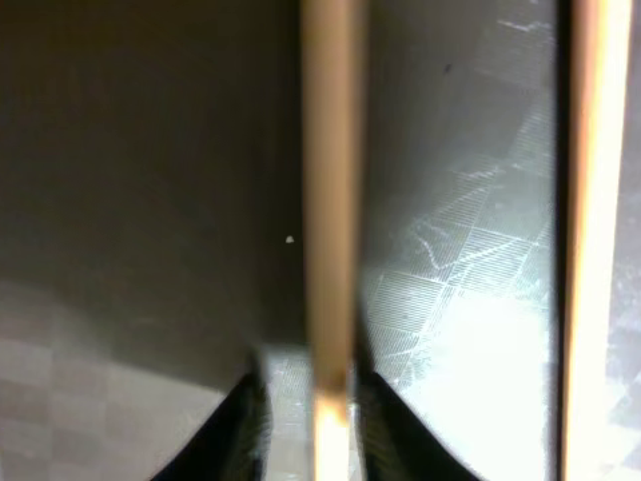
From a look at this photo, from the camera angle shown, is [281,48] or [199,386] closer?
[281,48]

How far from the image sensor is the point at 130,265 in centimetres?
8.3

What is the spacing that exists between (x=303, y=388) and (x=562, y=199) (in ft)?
0.212

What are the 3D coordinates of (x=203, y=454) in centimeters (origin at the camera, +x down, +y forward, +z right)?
(3.1, 6.3, -1.7)

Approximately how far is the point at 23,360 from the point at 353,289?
0.075 meters

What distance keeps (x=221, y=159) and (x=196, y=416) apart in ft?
0.207

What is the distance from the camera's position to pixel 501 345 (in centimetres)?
9.2

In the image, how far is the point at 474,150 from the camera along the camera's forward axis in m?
0.074

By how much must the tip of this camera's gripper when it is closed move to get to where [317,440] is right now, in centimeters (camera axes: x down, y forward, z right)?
(1.4, 0.8, 0.3)

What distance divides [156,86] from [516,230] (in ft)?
0.221

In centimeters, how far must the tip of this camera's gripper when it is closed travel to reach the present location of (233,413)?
2.1

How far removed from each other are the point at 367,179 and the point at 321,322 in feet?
0.101

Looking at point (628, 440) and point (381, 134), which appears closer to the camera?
point (381, 134)

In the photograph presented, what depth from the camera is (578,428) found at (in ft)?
0.338

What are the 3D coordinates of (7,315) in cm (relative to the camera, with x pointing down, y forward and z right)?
(1.6, 8.8, -6.6)

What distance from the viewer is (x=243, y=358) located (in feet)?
0.306

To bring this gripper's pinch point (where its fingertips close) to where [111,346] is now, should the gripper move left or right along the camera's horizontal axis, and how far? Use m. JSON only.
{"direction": "left", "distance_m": 0.041}

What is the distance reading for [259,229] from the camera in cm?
7.9

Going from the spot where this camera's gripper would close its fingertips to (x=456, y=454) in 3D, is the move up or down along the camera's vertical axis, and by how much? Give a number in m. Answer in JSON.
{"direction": "down", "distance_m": 0.019}

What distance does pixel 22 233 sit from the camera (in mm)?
80

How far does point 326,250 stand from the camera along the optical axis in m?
0.081

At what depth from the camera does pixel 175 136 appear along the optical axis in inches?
2.82

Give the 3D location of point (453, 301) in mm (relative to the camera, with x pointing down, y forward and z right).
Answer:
(12, 87, 26)

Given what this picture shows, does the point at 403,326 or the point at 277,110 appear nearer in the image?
the point at 277,110
